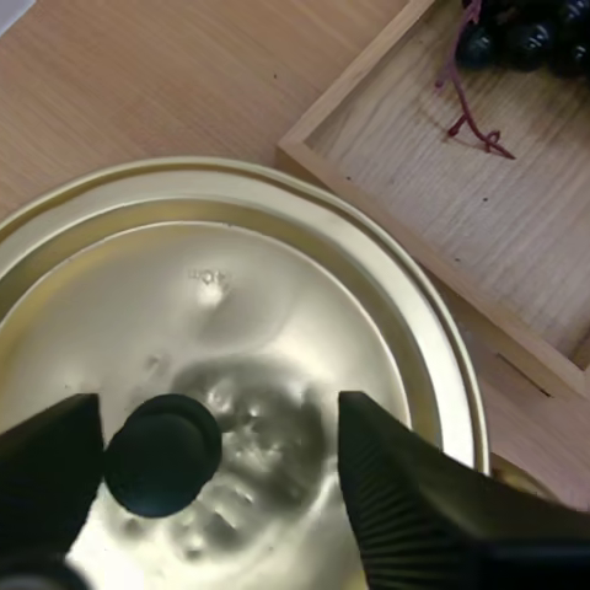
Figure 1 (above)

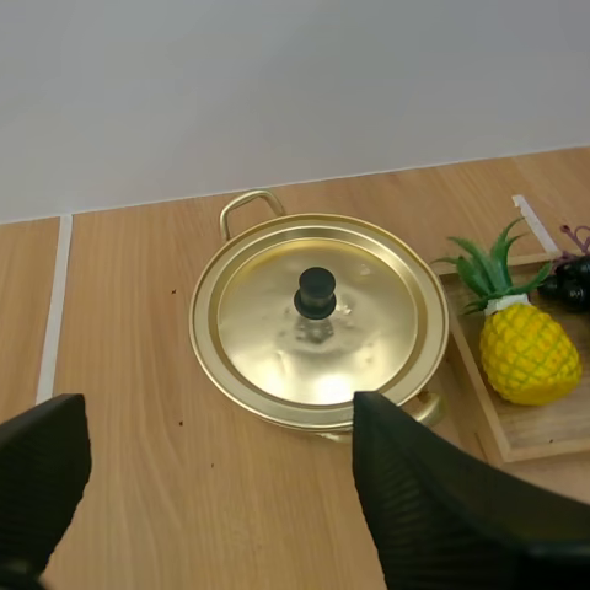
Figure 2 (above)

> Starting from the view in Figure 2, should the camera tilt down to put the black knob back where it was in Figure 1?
no
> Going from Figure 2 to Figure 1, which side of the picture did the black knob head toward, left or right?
left
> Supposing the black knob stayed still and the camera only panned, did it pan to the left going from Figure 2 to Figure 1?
no
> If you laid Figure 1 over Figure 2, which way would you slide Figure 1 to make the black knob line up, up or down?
up
